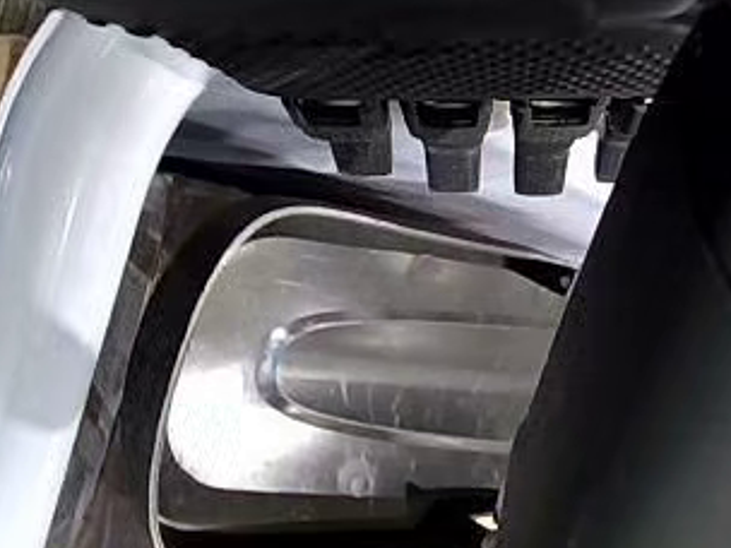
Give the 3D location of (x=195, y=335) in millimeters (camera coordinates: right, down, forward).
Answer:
(-59, 22, 281)

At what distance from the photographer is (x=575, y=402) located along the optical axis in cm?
6.8

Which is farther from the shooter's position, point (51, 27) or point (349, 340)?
point (349, 340)

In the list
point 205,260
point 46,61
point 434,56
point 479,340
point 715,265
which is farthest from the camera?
point 479,340

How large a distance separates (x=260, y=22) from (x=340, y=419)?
262 mm

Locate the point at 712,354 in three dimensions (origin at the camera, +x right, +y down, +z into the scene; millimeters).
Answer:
(28, 7, 55)

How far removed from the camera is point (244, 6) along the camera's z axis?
64 mm

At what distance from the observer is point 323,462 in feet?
1.034

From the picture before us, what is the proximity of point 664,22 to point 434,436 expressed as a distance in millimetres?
302

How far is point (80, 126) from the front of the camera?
6.67 inches

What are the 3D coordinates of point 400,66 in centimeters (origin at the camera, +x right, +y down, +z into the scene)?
(0.4, -2.4, 8.5)

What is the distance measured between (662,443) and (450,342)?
27.8 centimetres

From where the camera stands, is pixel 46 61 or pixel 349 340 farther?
pixel 349 340

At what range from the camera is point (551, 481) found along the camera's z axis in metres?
0.071

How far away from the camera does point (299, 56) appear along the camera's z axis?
3.29 inches

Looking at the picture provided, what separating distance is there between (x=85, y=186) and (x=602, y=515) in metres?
0.140

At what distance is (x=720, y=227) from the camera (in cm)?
5.2

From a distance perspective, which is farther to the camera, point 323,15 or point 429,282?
point 429,282

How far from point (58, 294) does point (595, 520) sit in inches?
5.63

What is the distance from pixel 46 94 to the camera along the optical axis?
0.558ft

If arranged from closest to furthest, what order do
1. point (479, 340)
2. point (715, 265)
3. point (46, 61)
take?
point (715, 265) < point (46, 61) < point (479, 340)

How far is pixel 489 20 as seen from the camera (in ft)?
0.197
